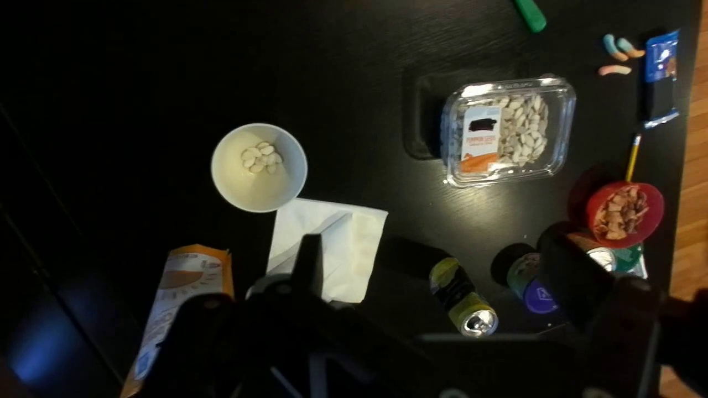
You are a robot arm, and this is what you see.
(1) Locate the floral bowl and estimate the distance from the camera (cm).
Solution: I don't see the floral bowl anywhere in the frame.
